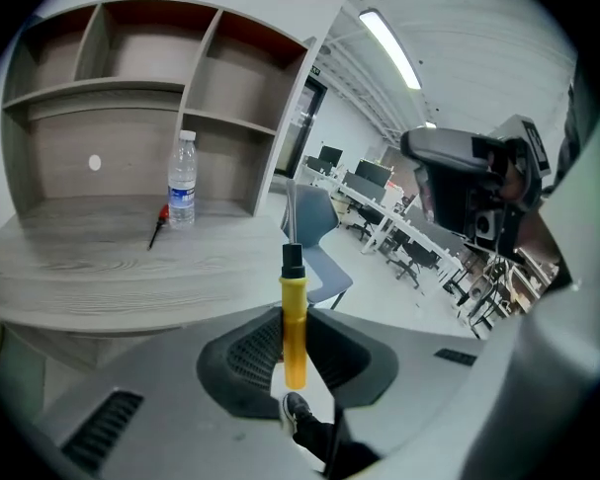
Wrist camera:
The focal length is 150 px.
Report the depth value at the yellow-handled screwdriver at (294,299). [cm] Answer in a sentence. Looking through the camera, the yellow-handled screwdriver at (294,299) is about 11.0 cm away.
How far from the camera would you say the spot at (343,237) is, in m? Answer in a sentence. The spot at (343,237) has a depth from the camera of 2.485 m.
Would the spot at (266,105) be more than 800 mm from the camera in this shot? No
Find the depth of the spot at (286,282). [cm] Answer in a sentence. The spot at (286,282) has a depth from the camera of 11.0 cm.
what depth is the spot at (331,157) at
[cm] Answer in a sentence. The spot at (331,157) appears at a camera distance of 276.5 cm.
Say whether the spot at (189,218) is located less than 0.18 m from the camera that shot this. No
